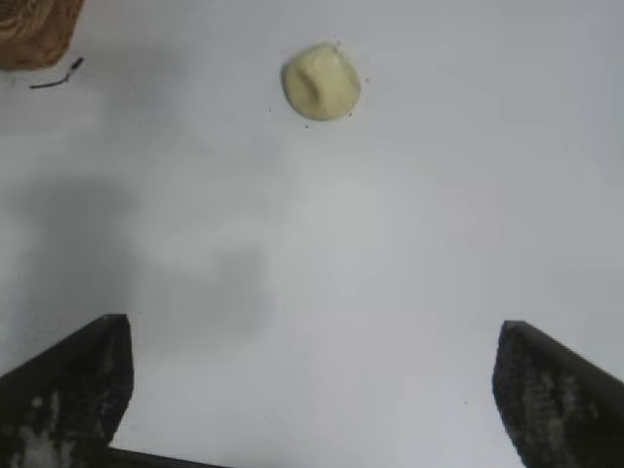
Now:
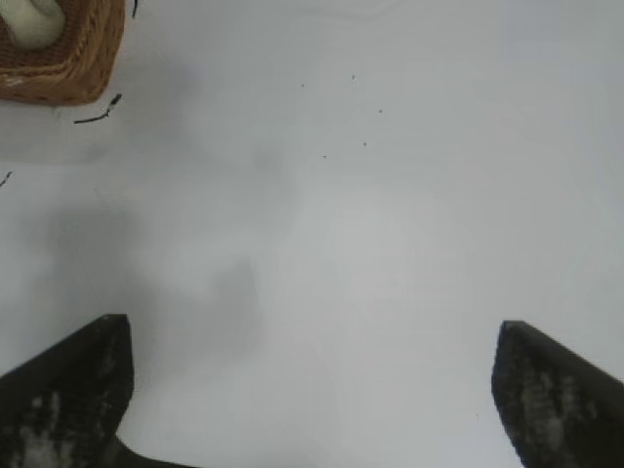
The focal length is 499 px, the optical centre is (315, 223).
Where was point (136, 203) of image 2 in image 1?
[103, 181]
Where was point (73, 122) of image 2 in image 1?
[29, 87]
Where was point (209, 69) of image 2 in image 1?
[181, 28]
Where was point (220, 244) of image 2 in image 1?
[197, 227]
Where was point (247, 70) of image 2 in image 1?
[224, 30]
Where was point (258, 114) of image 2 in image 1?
[237, 81]
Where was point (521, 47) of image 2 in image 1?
out of view
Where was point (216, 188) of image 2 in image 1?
[192, 165]
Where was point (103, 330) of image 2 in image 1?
on the gripper
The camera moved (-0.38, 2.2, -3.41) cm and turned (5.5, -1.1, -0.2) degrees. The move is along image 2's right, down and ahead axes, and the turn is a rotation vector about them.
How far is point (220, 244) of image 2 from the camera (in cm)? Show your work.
Same point in image 1: (197, 227)
Lens distortion: small
With the camera's turn undone = (197, 227) rotated by (-5.5, 1.1, 0.2) degrees = (206, 275)
Disparity in y = 275 - 244 = 31 px
Pixels from centre = 275 - 223 = 52 px
Depth = (focal length * move down - pixels from centre * move ahead) / disparity = (499 * 2.2 - 52 * (-3.41)) / 31 = (1097.8 - (-177.32)) / 31 = 1275.12 / 31 = 41.1 cm
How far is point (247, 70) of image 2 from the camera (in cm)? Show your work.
Same point in image 1: (224, 30)
Lens distortion: small
With the camera's turn undone = (224, 30) rotated by (-5.5, 1.1, 0.2) degrees = (237, 83)
Disparity in y = 83 - 70 = 13 px
Pixels from centre = 83 - 223 = -140 px
Depth = (focal length * move down - pixels from centre * move ahead) / disparity = (499 * 2.2 - (-140) * (-3.41)) / 13 = (1097.8 - 477.4) / 13 = 620.4 / 13 = 47.7 cm
